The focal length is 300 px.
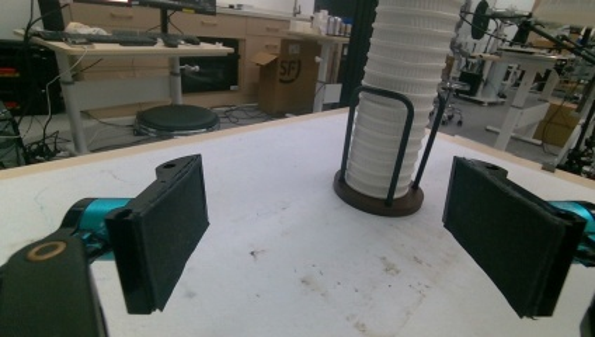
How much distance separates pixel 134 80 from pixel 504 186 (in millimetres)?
2001

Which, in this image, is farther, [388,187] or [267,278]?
[388,187]

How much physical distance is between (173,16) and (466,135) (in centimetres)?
272.7

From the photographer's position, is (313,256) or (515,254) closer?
(515,254)

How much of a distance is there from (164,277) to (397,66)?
0.274m

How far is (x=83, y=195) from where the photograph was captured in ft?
0.992

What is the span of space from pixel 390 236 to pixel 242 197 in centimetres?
16.0

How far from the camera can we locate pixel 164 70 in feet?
6.810

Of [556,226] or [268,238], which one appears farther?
[268,238]

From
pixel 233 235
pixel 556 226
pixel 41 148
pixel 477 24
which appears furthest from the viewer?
pixel 477 24

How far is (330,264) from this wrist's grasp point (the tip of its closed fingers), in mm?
160

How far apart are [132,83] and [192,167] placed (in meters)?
1.944

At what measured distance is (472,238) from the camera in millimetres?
88

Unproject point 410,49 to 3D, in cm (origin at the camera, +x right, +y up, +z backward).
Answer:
(10.3, 10.6, -27.4)

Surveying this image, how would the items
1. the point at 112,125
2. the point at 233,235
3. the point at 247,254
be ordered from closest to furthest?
the point at 247,254 → the point at 233,235 → the point at 112,125

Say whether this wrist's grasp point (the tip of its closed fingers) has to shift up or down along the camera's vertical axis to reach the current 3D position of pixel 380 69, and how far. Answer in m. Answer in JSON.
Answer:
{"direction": "up", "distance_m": 0.101}

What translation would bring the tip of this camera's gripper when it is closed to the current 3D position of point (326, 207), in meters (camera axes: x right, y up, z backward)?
(0.022, -0.037, -0.220)

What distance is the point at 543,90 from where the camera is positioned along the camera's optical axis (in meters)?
2.869

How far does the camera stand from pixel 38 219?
0.866 ft

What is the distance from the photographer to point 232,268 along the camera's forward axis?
0.777ft

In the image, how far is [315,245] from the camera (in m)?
0.274

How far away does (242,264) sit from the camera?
0.242m

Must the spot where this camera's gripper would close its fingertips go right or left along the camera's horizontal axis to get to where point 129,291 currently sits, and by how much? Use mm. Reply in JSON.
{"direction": "left", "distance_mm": 47}

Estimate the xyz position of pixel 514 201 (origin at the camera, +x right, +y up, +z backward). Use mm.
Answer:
(52, -8, -72)

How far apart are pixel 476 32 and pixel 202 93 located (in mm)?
3543

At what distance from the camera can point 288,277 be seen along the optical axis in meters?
0.235

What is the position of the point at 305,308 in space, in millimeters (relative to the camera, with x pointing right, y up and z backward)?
(6, -99, -211)
